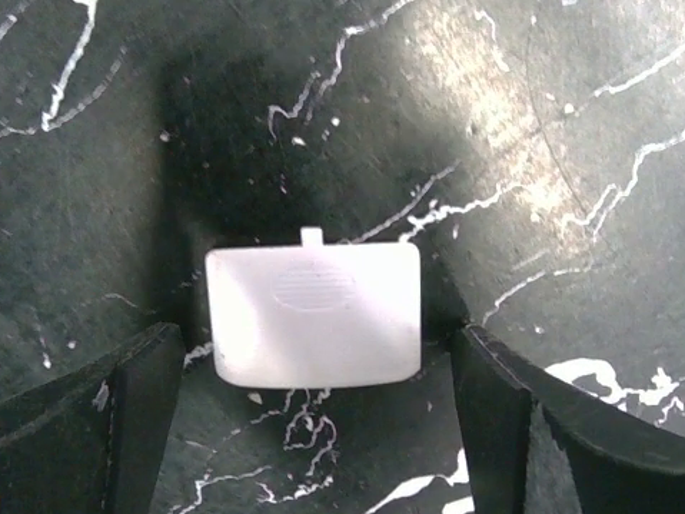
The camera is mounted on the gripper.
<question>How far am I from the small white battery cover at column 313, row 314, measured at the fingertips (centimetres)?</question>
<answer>Around 0.8 centimetres to the small white battery cover at column 313, row 314.</answer>
